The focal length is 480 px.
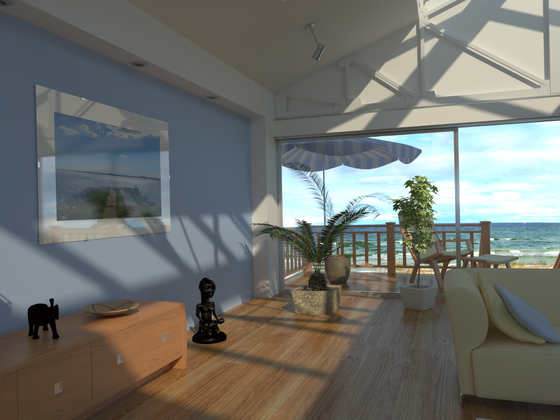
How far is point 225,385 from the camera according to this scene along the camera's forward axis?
301 centimetres

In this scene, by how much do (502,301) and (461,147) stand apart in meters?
9.66

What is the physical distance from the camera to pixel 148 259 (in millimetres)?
3876

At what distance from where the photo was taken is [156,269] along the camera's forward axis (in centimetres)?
398

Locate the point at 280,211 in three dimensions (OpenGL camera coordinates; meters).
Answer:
(0.01, -0.02, -6.26)

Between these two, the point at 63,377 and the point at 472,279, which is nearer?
the point at 63,377

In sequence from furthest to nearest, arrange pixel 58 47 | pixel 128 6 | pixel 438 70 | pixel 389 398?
pixel 438 70 > pixel 128 6 > pixel 58 47 > pixel 389 398

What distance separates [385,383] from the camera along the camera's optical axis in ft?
9.78

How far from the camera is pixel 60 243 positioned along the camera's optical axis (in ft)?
9.86

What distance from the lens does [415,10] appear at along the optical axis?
5359mm

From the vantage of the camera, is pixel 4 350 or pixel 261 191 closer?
pixel 4 350

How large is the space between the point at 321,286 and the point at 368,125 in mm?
2044

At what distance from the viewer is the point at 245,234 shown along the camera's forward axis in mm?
5751

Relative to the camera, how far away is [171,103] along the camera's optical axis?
4.25 m

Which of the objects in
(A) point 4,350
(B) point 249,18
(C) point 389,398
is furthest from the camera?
(B) point 249,18

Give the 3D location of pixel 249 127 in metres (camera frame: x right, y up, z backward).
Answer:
(-0.38, 1.00, -5.92)

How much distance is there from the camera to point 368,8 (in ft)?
16.0

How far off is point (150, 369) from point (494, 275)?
90.3 inches

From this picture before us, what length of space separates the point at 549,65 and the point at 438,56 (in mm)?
1154

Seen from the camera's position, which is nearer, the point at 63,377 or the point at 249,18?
the point at 63,377

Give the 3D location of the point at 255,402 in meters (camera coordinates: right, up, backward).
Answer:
(-0.14, -1.09, -2.73)

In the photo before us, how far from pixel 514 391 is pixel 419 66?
413 cm

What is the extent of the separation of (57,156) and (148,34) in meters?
1.21
